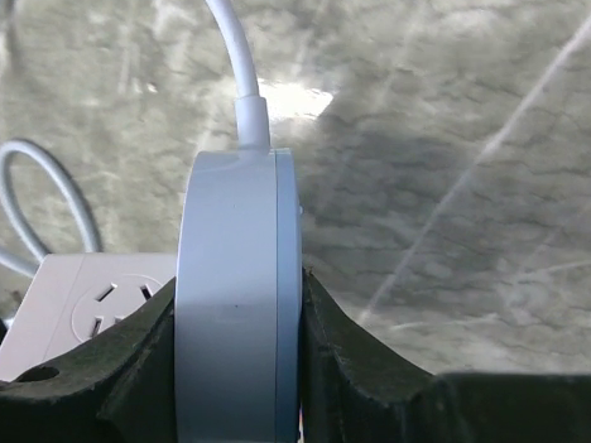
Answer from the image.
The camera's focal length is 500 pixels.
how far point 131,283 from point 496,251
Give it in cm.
12.7 cm
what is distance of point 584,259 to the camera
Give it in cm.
16.6 cm
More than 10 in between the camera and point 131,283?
No
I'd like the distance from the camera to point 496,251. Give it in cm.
17.9 cm
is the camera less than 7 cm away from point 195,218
No
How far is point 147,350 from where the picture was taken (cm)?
8.8 cm
